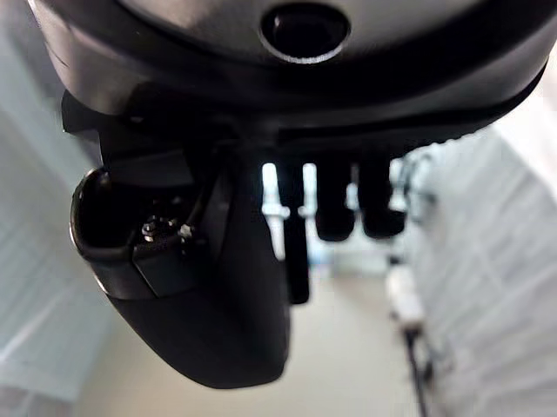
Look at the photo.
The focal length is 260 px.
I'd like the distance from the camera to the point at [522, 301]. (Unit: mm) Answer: Around 1066 mm
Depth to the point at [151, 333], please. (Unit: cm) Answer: Around 6.0 cm
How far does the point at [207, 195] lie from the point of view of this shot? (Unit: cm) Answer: Around 5.6 cm
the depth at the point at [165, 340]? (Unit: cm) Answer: Around 6.1 cm
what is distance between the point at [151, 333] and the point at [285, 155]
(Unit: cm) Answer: Around 5.2 cm
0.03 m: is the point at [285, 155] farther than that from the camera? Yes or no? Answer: Yes
